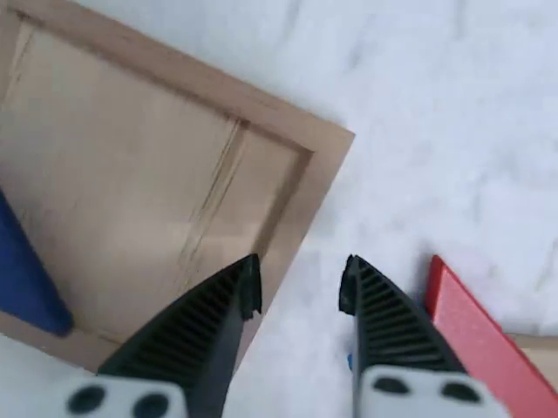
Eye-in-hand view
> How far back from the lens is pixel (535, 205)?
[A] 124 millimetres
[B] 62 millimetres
A
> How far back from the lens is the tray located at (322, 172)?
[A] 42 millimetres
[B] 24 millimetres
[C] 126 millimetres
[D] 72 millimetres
C
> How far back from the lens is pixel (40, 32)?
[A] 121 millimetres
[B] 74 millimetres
A
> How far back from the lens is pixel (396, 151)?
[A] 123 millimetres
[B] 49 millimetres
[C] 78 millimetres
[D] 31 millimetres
A
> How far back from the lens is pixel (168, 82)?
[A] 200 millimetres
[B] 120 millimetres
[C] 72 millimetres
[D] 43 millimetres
B
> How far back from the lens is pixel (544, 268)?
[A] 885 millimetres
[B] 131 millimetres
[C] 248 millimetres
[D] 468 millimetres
B
